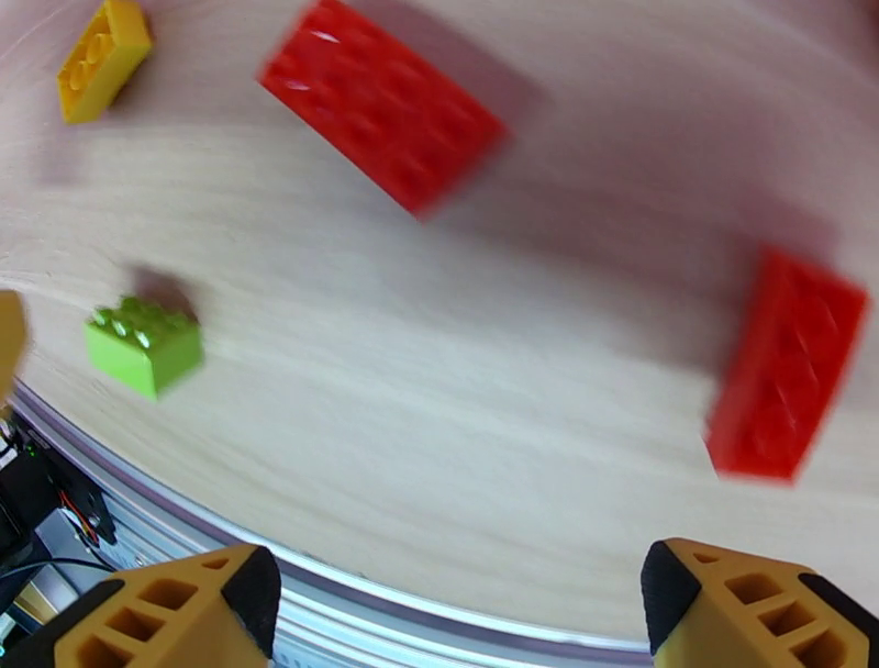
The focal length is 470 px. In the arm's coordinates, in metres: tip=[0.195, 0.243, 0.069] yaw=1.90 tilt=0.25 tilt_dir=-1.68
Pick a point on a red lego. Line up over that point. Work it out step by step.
Red lego: at (377, 100)
Spot straight below the gripper: (506, 428)
Gap right in the image ≈ -0.029 m
Gap up in the image ≈ 0.098 m
Image right, in the arm's axes = (cos(yaw), sin(yaw)) = (cos(1.90), sin(1.90)) = (-0.323, 0.946)
Image up, in the arm's axes = (-sin(yaw), cos(yaw)) = (-0.946, -0.323)
Move = gap right · image right + gap up · image up = -0.029 · (-0.323, 0.946) + 0.098 · (-0.946, -0.323) = (-0.083, -0.059) m
Goal = tip + move = (0.195, 0.243) + (-0.083, -0.059) = (0.112, 0.184) m
Distance to move = √((-0.083)² + (-0.059)²) = 0.102 m
Lined up before moving (within 0.02 m)? 0.102 ≥ 0.02, so no
